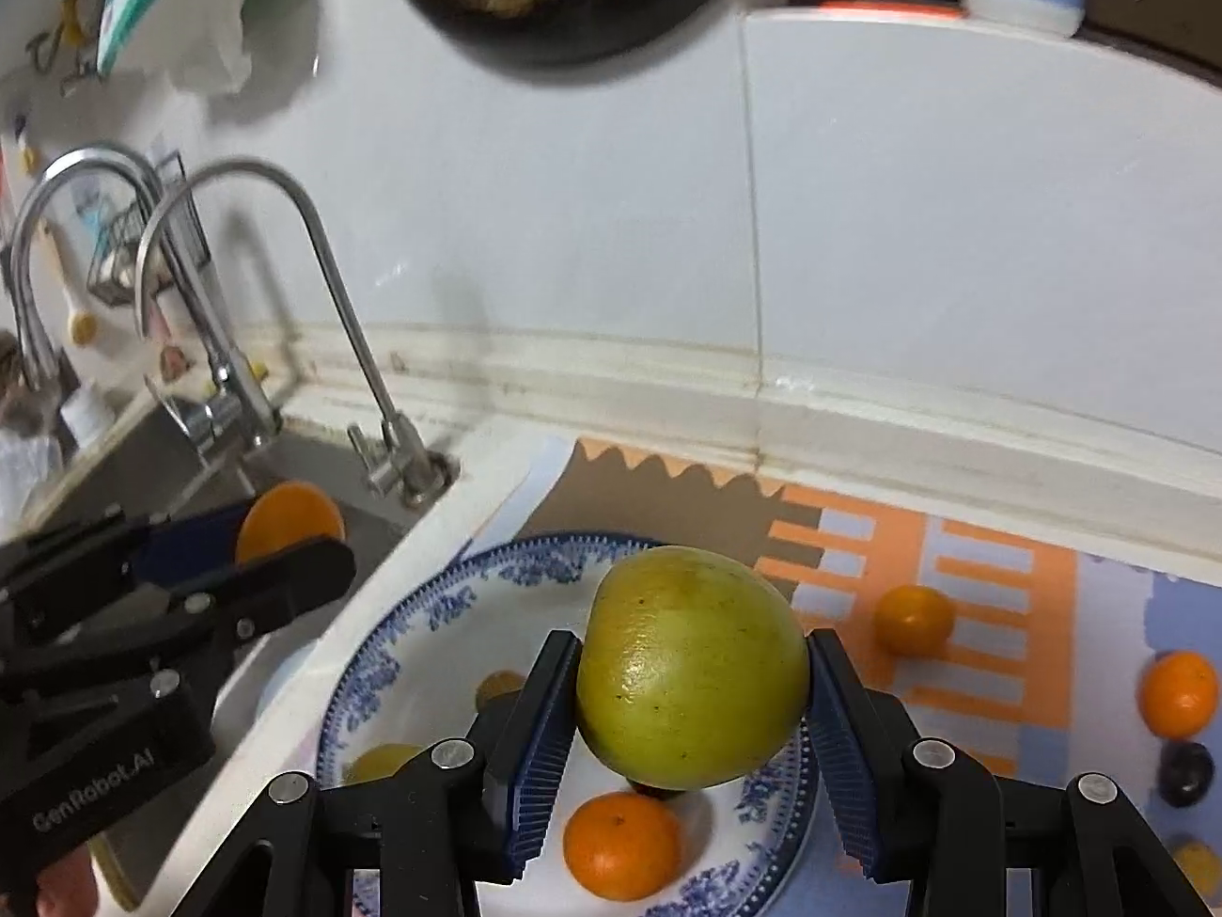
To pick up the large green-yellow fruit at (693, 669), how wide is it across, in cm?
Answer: Somewhere near 4.2 cm.
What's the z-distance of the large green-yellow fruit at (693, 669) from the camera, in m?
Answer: It's about 0.092 m away.
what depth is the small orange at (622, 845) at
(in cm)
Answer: Somewhere near 15.6 cm.
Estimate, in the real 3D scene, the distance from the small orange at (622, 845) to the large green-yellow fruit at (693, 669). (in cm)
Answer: About 10.7 cm apart.
